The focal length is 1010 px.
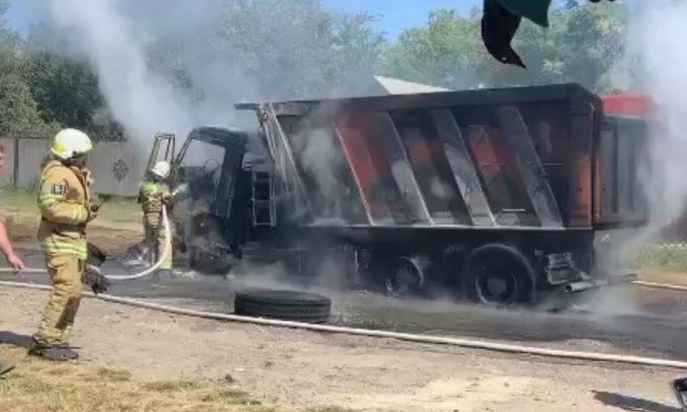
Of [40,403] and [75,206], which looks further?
[75,206]

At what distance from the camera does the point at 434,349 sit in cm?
856

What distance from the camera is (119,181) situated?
32934 millimetres

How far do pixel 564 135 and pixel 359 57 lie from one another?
2016 centimetres

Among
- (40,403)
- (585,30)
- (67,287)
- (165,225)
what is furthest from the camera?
(585,30)

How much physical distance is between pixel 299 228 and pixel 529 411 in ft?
25.8

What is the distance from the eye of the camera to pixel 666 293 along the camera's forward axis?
1455cm

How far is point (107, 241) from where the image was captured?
20826mm

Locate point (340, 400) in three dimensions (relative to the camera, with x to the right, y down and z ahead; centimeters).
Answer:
(-2, 126, 654)

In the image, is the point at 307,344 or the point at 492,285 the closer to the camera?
the point at 307,344

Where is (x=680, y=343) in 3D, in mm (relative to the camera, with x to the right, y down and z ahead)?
(3381, 1377, 10095)

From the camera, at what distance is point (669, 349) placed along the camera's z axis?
9658mm

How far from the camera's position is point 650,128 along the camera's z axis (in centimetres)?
1293

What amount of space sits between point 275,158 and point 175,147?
2584 mm

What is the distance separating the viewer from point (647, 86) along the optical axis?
1457 cm

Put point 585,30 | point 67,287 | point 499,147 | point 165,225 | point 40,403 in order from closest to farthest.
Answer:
point 40,403 → point 67,287 → point 499,147 → point 165,225 → point 585,30

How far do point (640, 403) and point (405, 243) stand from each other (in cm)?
662

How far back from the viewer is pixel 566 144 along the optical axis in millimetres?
11845

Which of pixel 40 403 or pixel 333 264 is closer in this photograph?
pixel 40 403

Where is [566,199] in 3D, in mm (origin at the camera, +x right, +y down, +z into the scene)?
(2628, -77, 11876)

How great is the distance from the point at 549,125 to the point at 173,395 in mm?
6848

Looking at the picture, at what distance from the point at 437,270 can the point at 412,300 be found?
518mm

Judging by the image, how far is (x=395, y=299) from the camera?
13.1m
